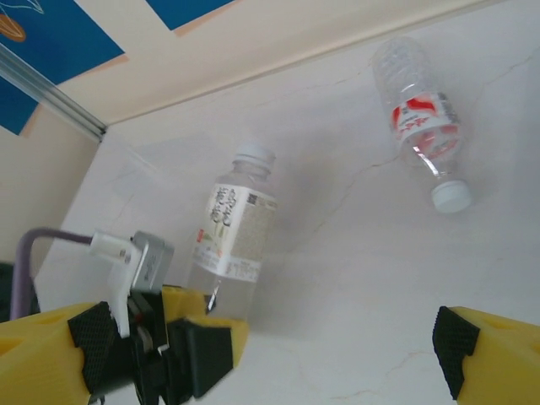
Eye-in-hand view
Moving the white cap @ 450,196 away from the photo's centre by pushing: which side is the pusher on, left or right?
left
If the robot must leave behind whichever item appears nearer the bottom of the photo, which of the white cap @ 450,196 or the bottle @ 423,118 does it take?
the bottle
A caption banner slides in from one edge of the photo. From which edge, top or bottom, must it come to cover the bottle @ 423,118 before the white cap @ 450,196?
top
